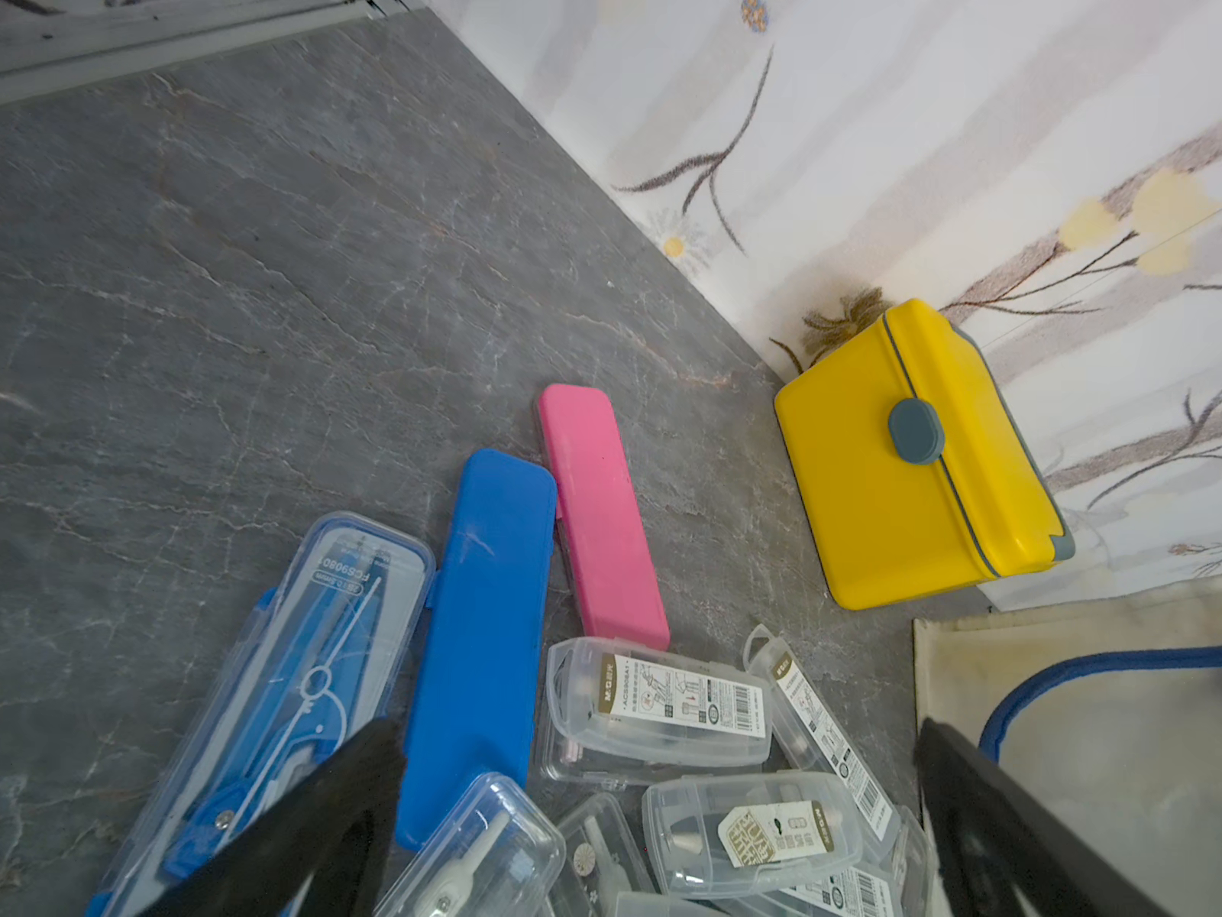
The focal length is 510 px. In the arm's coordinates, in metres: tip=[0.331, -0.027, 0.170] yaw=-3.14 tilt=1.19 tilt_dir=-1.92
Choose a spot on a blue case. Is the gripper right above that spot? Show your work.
Blue case: pixel (470, 727)
Where the gripper would land: (386, 781)
Offset right in the picture: about 0.023 m
Offset up in the picture: about 0.018 m
Picture right, in the arm's axes = (cos(yaw), sin(yaw)) = (cos(-3.14), sin(-3.14)) = (-1.000, -0.002)
Picture up, in the arm's axes = (-sin(yaw), cos(yaw)) = (0.002, -1.000)
Move = offset right * picture right + offset up * picture up = 0.023 * (-1.000, -0.002) + 0.018 * (0.002, -1.000) = (-0.023, -0.018) m
New position = tip + move = (0.331, -0.027) + (-0.023, -0.018) = (0.308, -0.045) m
Distance to move = sqrt((-0.023)^2 + (-0.018)^2) = 0.029 m
Lined up (within 0.02 m)? 0.029 >= 0.02, so no
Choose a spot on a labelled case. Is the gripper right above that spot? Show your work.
Labelled case: pixel (307, 673)
Where the gripper would land: (386, 781)
Offset right in the picture: about -0.039 m
Offset up in the picture: about 0.029 m
Picture right, in the arm's axes = (cos(yaw), sin(yaw)) = (cos(-3.14), sin(-3.14)) = (-1.000, -0.002)
Picture up, in the arm's axes = (-sin(yaw), cos(yaw)) = (0.002, -1.000)
Move = offset right * picture right + offset up * picture up = -0.039 * (-1.000, -0.002) + 0.029 * (0.002, -1.000) = (0.039, -0.029) m
New position = tip + move = (0.331, -0.027) + (0.039, -0.029) = (0.370, -0.056) m
Distance to move = sqrt(0.039^2 + (-0.029)^2) = 0.049 m
Lined up (within 0.02 m)? 0.049 >= 0.02, so no
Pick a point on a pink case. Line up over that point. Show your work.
Pink case: pixel (602, 536)
Where the gripper would land: (386, 781)
Offset right in the picture: about 0.078 m
Offset up in the picture: about 0.111 m
Picture right, in the arm's axes = (cos(yaw), sin(yaw)) = (cos(-3.14), sin(-3.14)) = (-1.000, -0.002)
Picture up, in the arm's axes = (-sin(yaw), cos(yaw)) = (0.002, -1.000)
Move = offset right * picture right + offset up * picture up = 0.078 * (-1.000, -0.002) + 0.111 * (0.002, -1.000) = (-0.078, -0.111) m
New position = tip + move = (0.331, -0.027) + (-0.078, -0.111) = (0.253, -0.138) m
Distance to move = sqrt((-0.078)^2 + (-0.111)^2) = 0.136 m
Lined up before moving (within 0.02 m)? 0.136 >= 0.02, so no
